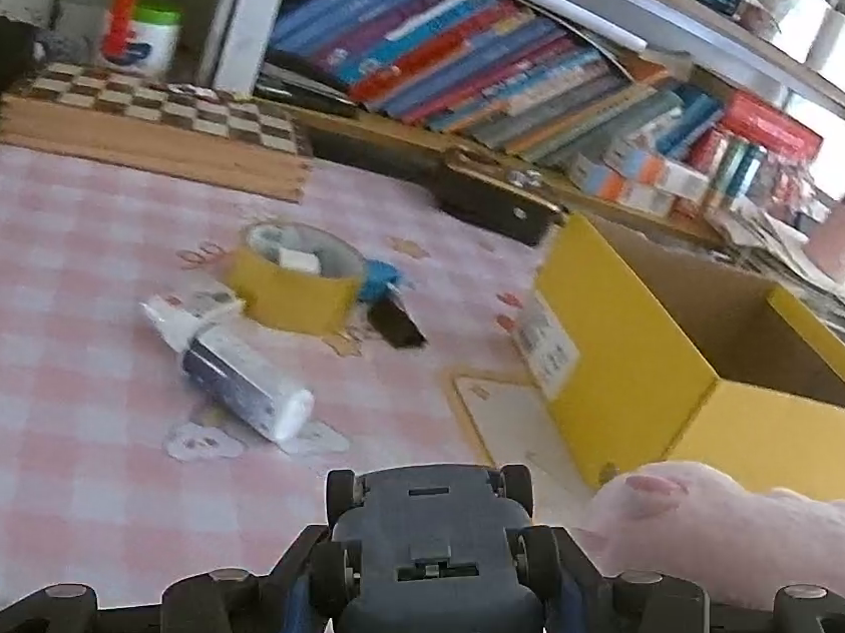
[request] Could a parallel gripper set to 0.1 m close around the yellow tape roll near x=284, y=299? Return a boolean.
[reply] True
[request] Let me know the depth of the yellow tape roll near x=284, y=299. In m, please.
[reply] Looks like 0.468 m.
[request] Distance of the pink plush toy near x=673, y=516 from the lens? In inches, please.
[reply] I'd estimate 7.8 in.
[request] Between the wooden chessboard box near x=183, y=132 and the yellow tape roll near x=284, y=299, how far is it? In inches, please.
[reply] roughly 9.0 in
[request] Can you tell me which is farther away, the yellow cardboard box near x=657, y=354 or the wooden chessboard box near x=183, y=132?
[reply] the wooden chessboard box
